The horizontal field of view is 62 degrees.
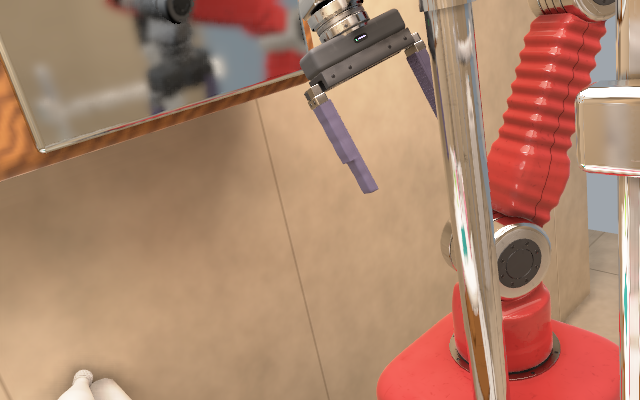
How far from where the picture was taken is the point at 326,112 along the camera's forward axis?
0.61 metres

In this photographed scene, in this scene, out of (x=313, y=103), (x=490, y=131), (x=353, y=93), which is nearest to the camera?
(x=313, y=103)

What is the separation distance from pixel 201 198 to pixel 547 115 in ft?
2.09

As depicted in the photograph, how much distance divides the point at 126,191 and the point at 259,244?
316 millimetres

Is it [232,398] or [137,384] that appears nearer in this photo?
[137,384]

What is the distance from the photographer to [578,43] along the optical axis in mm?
726

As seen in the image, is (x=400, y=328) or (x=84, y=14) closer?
(x=84, y=14)

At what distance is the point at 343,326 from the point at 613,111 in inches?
45.04

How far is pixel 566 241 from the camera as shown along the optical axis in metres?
2.15

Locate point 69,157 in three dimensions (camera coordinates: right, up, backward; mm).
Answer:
(-321, 55, -682)

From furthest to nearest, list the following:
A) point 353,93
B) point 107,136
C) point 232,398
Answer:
1. point 353,93
2. point 232,398
3. point 107,136

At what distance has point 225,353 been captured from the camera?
1130mm

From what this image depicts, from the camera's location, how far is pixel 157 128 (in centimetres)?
75.2

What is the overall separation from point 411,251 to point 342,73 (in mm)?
967

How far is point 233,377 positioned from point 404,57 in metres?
0.88

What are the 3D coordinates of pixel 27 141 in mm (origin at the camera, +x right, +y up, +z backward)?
(-350, 70, -636)

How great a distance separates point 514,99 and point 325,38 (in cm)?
32.8

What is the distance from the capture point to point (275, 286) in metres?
1.20

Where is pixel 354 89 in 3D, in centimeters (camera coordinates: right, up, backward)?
(8.3, 26.5, -127.4)

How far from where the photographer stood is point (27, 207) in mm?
845

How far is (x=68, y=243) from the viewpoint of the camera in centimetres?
89.3

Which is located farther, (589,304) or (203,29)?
(589,304)

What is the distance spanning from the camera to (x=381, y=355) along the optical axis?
1.47 m
